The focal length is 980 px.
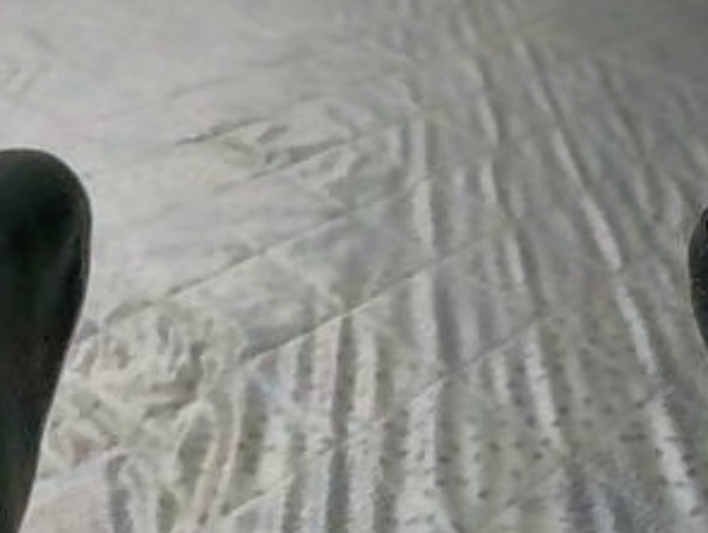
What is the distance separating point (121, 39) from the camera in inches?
42.24

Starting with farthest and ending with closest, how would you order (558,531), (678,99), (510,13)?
(510,13), (678,99), (558,531)

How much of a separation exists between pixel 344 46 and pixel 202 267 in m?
0.437

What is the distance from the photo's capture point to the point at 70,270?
0.097 meters

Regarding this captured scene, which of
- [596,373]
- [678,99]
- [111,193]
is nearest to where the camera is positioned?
[596,373]

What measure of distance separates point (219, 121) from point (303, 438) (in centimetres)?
41.7

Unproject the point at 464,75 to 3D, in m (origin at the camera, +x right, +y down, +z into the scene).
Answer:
(0.117, -0.203, 1.020)

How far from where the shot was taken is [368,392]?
2.059 ft

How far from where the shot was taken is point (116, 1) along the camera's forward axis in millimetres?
1170

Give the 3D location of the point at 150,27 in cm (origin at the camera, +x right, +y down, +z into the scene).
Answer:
(-23.8, -27.8, 110.8)

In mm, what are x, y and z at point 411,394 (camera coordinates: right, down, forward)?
(36, 80, 627)

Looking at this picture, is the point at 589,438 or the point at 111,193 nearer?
the point at 589,438

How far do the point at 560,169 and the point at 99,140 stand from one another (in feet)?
1.378

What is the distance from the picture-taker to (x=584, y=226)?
31.26 inches

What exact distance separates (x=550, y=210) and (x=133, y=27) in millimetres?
563

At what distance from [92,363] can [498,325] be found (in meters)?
0.275

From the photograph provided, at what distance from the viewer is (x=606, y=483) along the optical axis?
575 mm

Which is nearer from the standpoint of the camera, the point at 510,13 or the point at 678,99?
the point at 678,99

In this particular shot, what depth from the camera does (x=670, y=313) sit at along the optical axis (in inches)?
27.86

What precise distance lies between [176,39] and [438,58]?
0.295m

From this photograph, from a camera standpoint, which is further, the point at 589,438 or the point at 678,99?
the point at 678,99

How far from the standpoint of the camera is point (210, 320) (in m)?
0.681

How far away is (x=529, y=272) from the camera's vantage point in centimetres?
73.8
